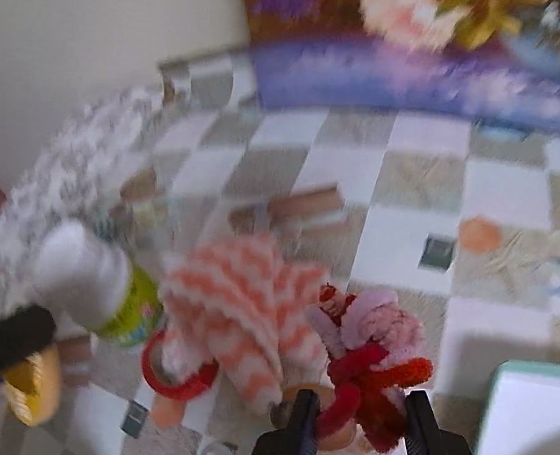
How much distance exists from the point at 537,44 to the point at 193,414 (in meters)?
0.381

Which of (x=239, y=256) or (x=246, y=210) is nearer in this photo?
(x=239, y=256)

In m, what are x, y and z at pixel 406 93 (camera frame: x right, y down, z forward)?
(0.107, -0.125, 0.317)

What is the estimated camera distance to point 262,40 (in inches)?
13.59

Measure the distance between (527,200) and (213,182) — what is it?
0.879 ft

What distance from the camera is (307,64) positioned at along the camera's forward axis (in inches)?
13.52

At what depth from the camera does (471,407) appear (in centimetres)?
17.4

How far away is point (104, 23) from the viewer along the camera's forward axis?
1.658 feet

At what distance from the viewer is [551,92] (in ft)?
0.816

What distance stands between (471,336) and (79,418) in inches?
12.03

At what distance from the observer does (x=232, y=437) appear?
0.692 feet

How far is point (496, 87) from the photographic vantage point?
0.897ft

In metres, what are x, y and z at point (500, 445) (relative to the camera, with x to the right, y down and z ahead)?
(0.115, 0.114, 0.153)

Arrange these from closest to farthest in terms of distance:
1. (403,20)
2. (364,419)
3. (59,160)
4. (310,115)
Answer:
(364,419) → (403,20) → (310,115) → (59,160)

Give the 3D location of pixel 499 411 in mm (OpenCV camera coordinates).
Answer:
(118, 98, 164)

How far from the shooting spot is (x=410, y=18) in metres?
0.275

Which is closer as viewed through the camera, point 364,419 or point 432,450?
point 432,450

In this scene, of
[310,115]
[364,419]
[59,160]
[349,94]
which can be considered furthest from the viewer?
[59,160]

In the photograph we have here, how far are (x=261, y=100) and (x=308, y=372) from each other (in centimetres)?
28.3

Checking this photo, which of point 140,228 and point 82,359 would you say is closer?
point 82,359

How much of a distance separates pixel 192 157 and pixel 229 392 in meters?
0.249

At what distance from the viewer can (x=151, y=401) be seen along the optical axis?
24.4cm

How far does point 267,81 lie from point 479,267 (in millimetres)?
272
